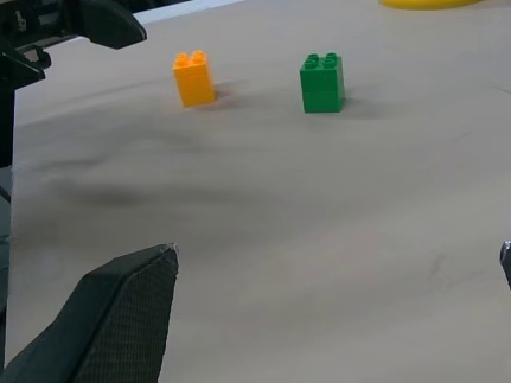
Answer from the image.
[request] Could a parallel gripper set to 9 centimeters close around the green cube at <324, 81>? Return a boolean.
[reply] True
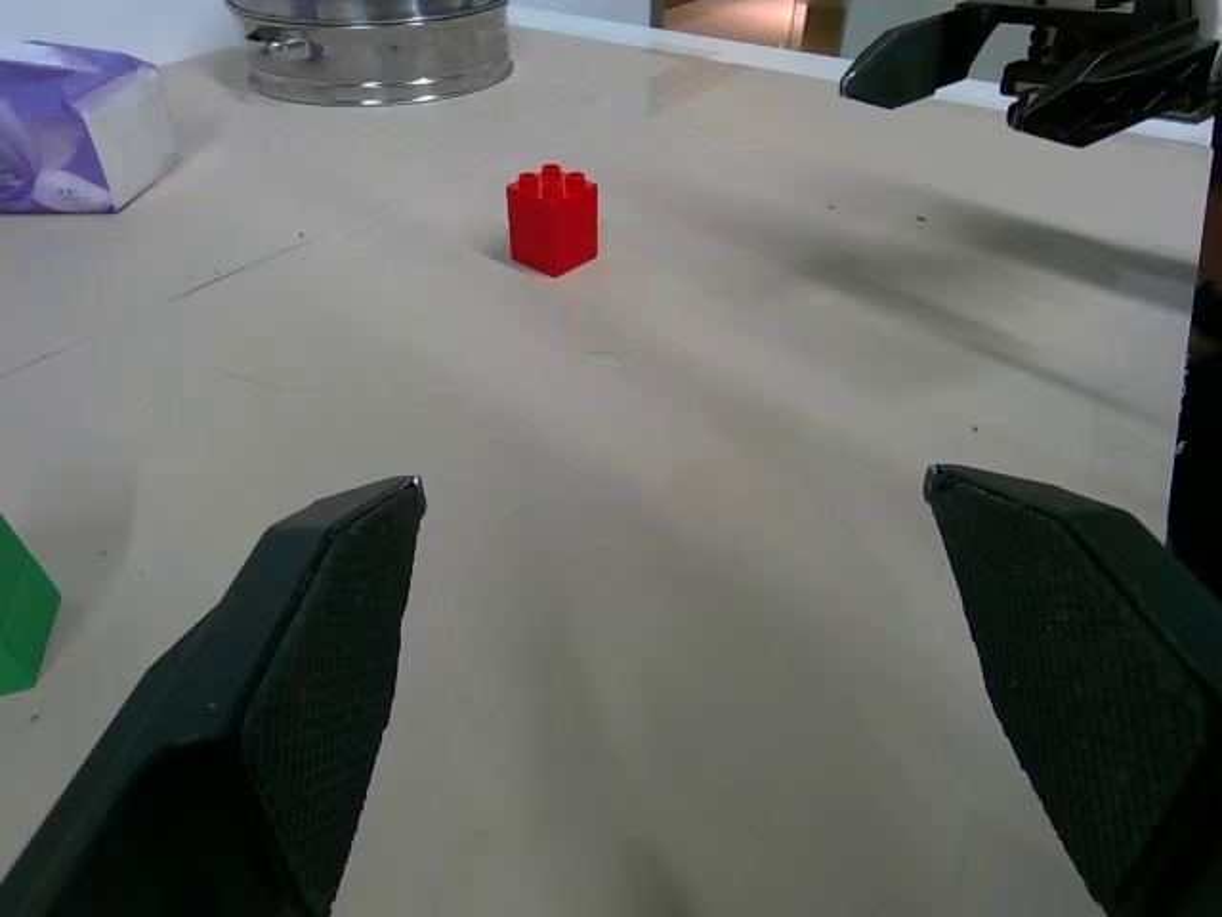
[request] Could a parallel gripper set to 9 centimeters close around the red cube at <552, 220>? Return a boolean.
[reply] True
